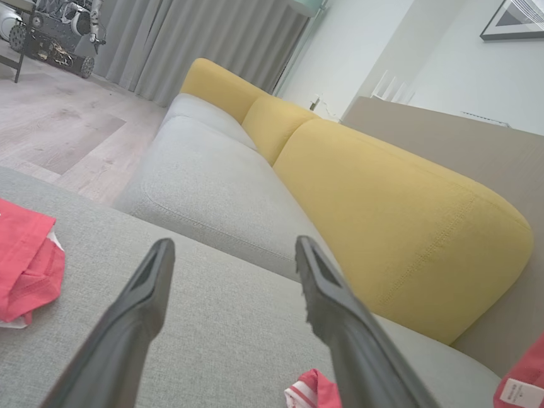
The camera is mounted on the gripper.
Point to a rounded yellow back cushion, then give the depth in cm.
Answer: (396, 220), 79 centimetres
